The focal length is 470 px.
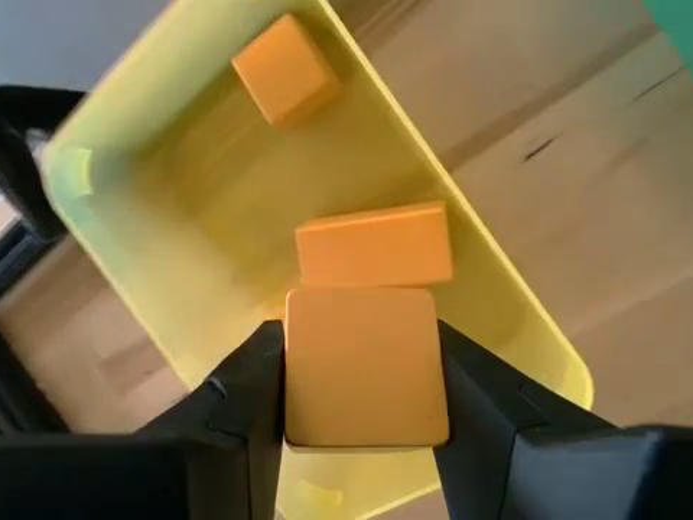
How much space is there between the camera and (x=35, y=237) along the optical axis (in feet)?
0.777

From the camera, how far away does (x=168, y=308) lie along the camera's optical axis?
7.64 inches

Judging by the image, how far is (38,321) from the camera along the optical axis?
275 mm

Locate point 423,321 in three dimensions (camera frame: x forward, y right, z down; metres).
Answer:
(0.094, 0.015, 0.012)

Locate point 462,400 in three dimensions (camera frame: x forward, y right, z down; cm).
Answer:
(8.0, 1.9, 2.4)

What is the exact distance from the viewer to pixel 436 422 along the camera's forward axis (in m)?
0.086

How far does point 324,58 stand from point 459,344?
0.439ft

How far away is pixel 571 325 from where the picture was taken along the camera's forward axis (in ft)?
0.680

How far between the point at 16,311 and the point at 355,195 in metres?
0.229

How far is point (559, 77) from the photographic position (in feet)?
0.616

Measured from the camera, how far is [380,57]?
20.0cm

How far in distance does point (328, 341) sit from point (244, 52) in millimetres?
136

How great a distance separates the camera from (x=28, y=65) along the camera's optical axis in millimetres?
1164

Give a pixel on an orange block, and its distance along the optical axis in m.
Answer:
[365,364], 0.090 m

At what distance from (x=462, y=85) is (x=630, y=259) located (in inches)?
3.84

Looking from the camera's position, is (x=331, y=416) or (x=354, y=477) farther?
(x=354, y=477)

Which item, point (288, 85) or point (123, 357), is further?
point (123, 357)

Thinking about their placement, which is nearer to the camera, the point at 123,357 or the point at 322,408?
the point at 322,408
